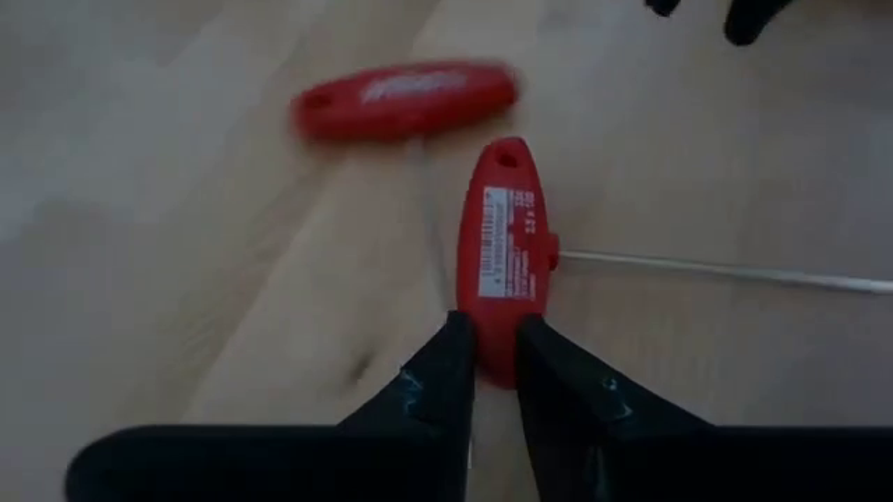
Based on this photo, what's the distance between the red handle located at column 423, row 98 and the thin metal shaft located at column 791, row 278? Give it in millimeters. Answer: Looks like 129 millimeters.
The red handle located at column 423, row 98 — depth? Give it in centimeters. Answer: Around 15.3 centimeters.
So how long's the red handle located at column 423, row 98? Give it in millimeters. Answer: It measures roughly 79 millimeters.
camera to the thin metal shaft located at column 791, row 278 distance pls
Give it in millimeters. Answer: The camera is 136 millimeters from the thin metal shaft located at column 791, row 278.
